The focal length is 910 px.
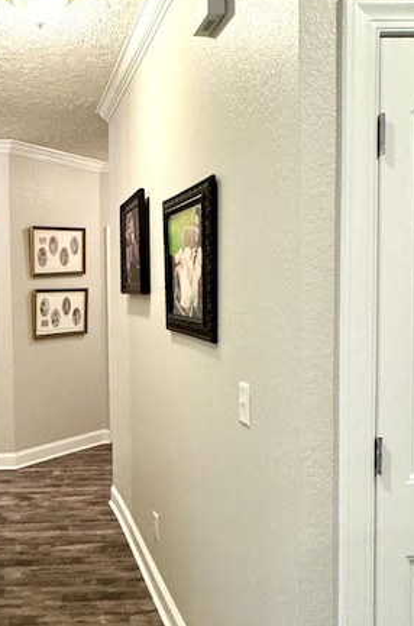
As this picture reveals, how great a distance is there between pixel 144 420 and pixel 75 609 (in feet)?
3.46

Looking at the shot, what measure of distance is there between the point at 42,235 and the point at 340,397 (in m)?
6.14

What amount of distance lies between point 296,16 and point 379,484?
3.38 ft

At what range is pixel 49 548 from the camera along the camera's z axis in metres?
5.04

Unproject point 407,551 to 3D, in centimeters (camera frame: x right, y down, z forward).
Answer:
(46, 55, 208)

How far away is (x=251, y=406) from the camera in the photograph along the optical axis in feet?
7.99

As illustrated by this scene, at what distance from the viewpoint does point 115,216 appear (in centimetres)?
575

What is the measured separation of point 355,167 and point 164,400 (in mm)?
2132

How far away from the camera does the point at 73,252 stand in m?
8.34

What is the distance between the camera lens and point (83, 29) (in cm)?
429

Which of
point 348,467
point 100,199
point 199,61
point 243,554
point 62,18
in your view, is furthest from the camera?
point 100,199

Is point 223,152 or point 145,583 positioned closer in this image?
point 223,152

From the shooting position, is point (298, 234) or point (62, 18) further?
point (62, 18)

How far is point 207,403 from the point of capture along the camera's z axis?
9.96 feet

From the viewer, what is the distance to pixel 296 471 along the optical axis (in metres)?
2.06

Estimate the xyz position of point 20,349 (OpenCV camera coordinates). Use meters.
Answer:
(-1.55, 0.31, 7.52)

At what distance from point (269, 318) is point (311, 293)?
252mm

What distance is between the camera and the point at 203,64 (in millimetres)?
3057

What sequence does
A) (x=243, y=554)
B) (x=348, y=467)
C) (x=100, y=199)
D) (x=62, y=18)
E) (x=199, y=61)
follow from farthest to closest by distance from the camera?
(x=100, y=199), (x=62, y=18), (x=199, y=61), (x=243, y=554), (x=348, y=467)

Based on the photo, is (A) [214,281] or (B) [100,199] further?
(B) [100,199]

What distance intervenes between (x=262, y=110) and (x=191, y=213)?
92cm

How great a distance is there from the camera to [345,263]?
6.64 ft

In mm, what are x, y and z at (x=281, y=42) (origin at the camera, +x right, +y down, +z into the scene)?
(163, -596, 2163)
